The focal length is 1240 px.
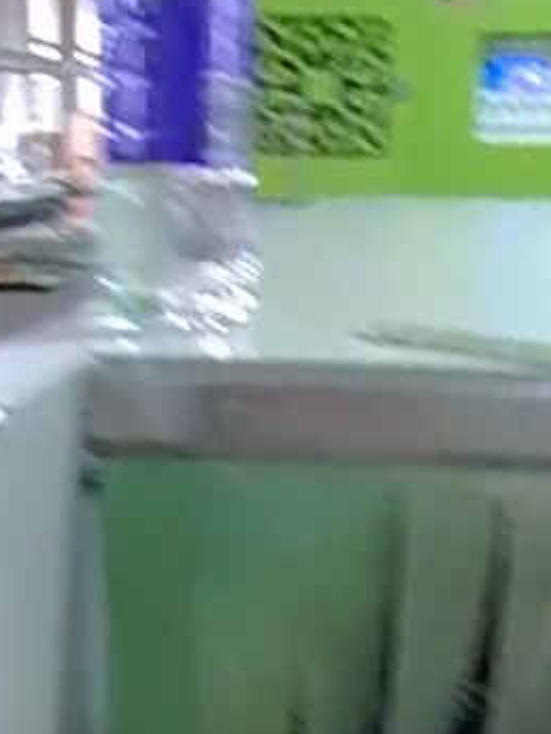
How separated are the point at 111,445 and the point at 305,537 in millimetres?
73

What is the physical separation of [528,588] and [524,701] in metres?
0.051

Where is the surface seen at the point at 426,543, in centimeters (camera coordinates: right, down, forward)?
(5.1, 5.9, 41.3)

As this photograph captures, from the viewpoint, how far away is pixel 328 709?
1.420 feet

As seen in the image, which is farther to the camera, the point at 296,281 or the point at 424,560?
the point at 296,281

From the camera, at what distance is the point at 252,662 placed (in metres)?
0.427

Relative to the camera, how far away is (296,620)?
421 mm

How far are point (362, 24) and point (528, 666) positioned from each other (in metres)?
1.465

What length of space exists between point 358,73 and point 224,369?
1.471m

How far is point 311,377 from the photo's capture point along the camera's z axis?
425mm

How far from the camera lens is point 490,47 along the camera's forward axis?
70.72 inches

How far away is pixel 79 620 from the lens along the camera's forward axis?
0.426 metres

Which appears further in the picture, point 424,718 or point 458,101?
point 458,101

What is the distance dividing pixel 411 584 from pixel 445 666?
4.0 centimetres

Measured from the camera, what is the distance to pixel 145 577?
1.424 ft

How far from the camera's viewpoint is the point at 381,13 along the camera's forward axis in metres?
1.769

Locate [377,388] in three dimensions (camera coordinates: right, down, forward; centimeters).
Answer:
(3.4, 0.7, 41.4)

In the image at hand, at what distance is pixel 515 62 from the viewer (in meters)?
1.807

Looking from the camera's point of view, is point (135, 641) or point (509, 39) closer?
point (135, 641)

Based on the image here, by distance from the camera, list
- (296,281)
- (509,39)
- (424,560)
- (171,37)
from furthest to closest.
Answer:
(509,39), (296,281), (171,37), (424,560)

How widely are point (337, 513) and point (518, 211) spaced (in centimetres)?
107.6

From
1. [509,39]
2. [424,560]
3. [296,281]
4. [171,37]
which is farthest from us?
[509,39]

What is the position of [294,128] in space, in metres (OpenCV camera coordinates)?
(0.029, -0.356, 1.888)
